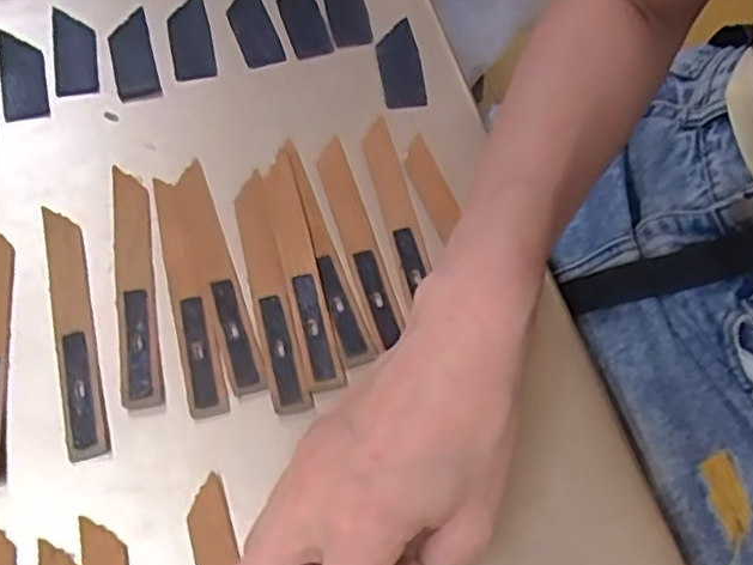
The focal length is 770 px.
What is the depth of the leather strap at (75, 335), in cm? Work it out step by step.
Endpoints: (63, 215), (90, 459)
Actual span ≈ 11.1 cm
Span in the image = sqrt((90 - 63)^2 + (459 - 215)^2) = 245 px
Depth = focal length * actual span / span in the image = 770 * 11.1 / 245 = 34.9 cm
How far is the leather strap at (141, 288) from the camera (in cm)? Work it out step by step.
Endpoints: (129, 173), (141, 409)
Actual span ≈ 11.0 cm
Span in the image = sqrt((141 - 129)^2 + (409 - 173)^2) = 236 px
Depth = focal length * actual span / span in the image = 770 * 11.0 / 236 = 35.9 cm
